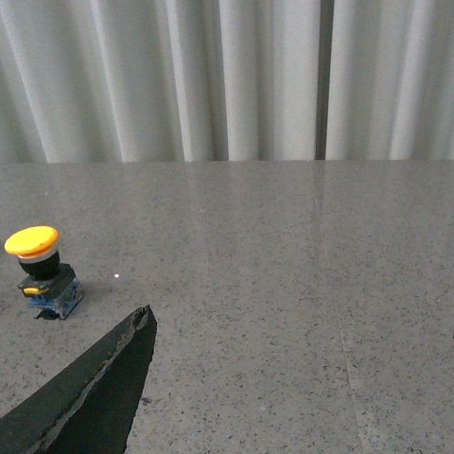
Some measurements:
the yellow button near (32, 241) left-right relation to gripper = Left
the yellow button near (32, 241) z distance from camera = 0.30 metres
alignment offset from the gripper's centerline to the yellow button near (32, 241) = 0.20 metres to the left / 0.09 metres down
